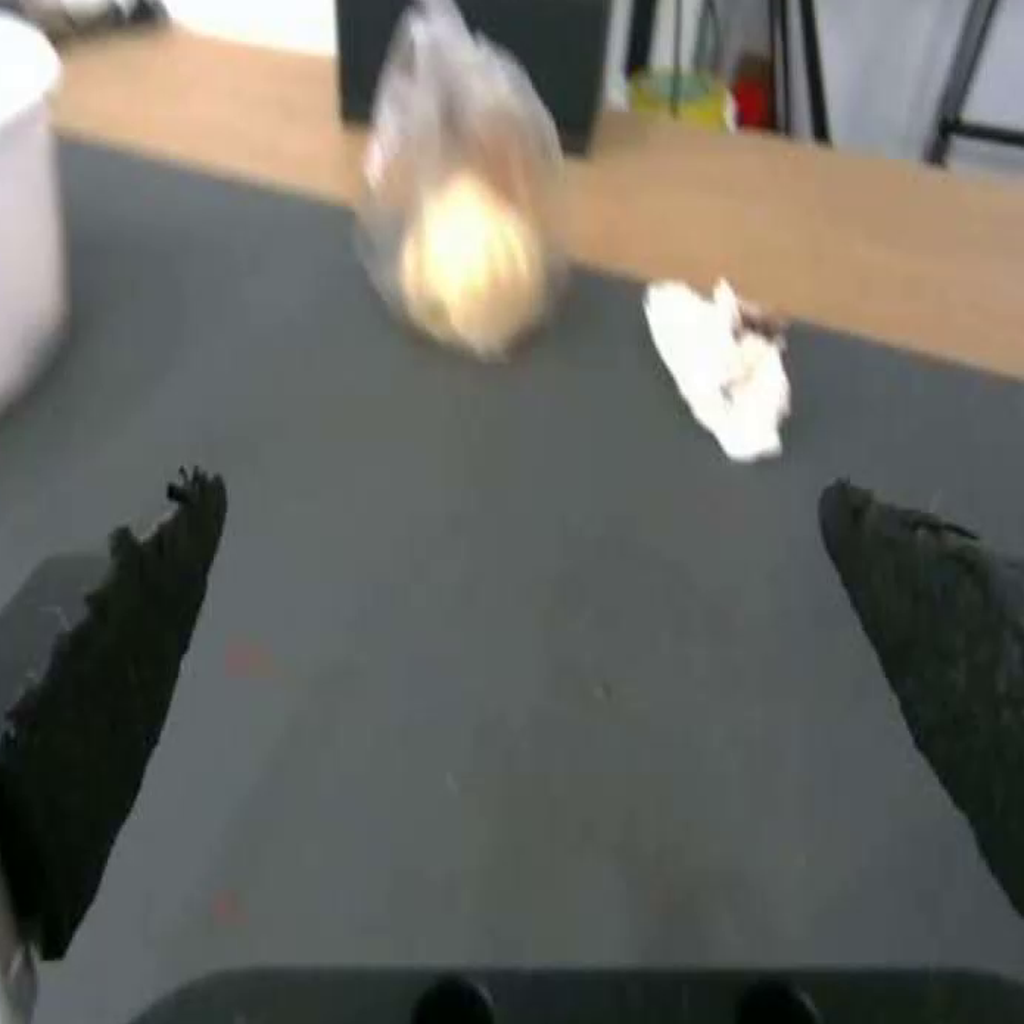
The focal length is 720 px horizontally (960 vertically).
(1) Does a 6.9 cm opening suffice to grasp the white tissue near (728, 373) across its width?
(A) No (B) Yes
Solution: (B)
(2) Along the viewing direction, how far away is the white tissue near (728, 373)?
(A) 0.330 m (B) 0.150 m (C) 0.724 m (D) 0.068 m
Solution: (A)
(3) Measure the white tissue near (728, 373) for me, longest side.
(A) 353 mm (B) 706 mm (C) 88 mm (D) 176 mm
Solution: (C)
